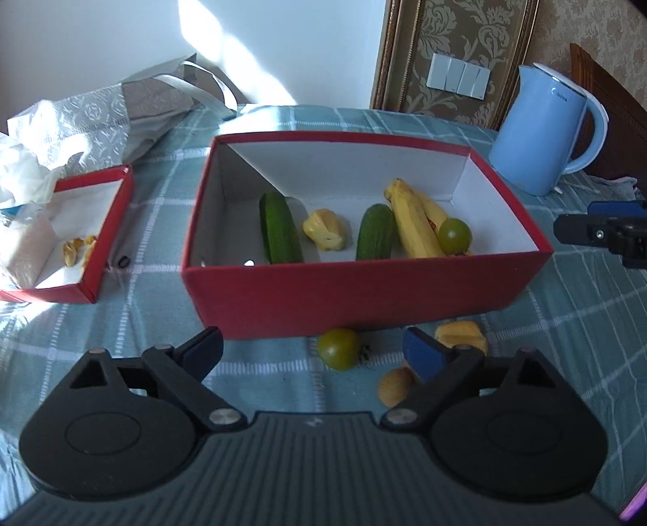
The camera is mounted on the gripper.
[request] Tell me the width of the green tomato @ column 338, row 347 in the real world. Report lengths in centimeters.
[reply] Approx. 3.3 centimeters
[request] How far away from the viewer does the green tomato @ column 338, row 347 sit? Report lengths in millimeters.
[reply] Approx. 221 millimeters
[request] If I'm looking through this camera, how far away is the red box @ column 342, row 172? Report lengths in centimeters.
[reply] Approx. 34.0 centimeters
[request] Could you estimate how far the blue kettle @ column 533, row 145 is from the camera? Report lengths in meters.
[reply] Approx. 0.397 meters
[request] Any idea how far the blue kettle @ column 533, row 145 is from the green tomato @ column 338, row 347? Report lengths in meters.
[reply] Approx. 0.485 meters
